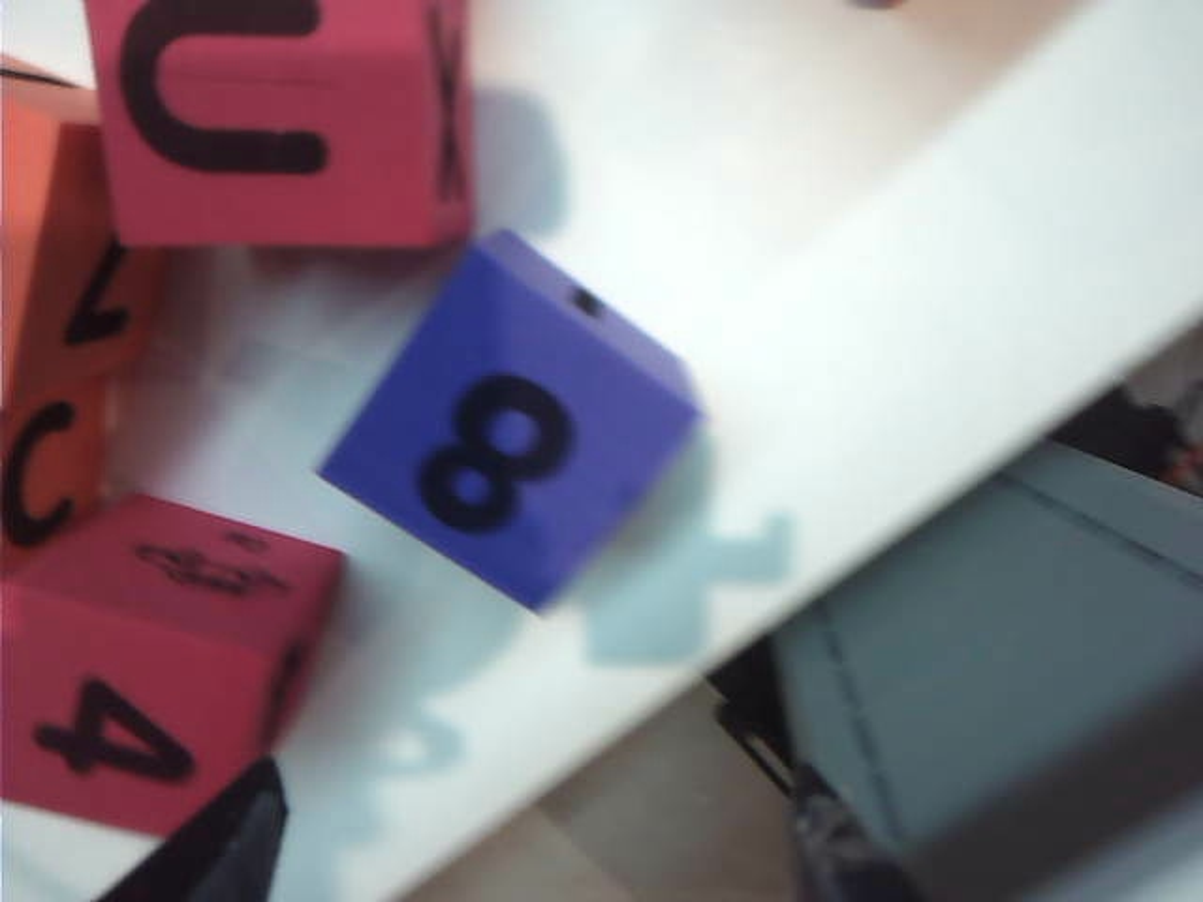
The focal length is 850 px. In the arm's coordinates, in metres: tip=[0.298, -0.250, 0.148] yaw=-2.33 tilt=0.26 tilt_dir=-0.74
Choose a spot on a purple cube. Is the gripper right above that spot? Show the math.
Purple cube: pixel (510, 418)
Where the gripper would land: (571, 573)
Offset right in the picture: about -0.011 m
Offset up in the picture: about 0.029 m
Picture right, in the arm's axes = (cos(yaw), sin(yaw)) = (cos(-2.33), sin(-2.33)) = (-0.688, -0.725)
Picture up, in the arm's axes = (-sin(yaw), cos(yaw)) = (0.725, -0.688)
Move = offset right * picture right + offset up * picture up = -0.011 * (-0.688, -0.725) + 0.029 * (0.725, -0.688) = (0.029, -0.012) m
Target = tip + move = (0.298, -0.250) + (0.029, -0.012) = (0.327, -0.262) m
Length of the move = sqrt(0.029^2 + (-0.012)^2) = 0.031 m
Lined up (within 0.02 m)? 0.031 >= 0.02, so no
